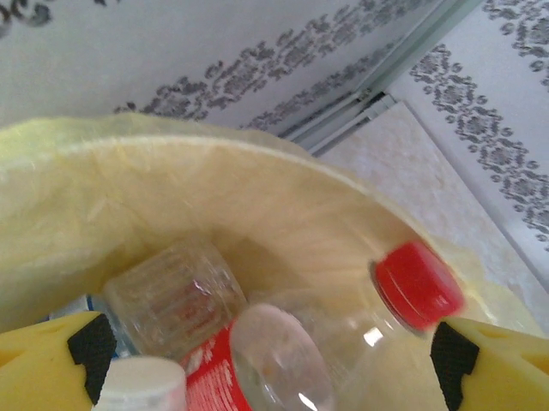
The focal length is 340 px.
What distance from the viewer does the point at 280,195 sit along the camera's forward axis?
0.15 metres

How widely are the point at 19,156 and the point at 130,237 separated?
0.279ft

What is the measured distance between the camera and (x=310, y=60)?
303mm

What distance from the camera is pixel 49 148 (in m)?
0.10

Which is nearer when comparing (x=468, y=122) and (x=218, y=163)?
(x=218, y=163)

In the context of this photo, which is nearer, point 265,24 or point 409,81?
point 265,24

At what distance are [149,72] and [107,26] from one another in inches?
1.63

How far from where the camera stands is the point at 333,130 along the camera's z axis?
52.9cm

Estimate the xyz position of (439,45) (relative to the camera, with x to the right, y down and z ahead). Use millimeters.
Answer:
(250, -239, 489)

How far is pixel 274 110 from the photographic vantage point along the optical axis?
1.237ft

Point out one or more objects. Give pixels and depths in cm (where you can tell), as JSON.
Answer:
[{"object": "clear red-capped bottle", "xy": [416, 283]}, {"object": "bin", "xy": [214, 197]}, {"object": "red-labelled bottle", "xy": [210, 376], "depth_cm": 14.5}]

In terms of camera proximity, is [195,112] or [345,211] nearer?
[345,211]

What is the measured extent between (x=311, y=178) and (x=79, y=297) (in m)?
0.15

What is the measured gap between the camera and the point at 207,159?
0.391 ft

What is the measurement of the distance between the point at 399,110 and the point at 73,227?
0.55m

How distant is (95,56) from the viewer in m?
0.13

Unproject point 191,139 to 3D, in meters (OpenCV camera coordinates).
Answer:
(-0.025, -0.023, 0.111)

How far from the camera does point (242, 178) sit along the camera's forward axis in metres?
0.14
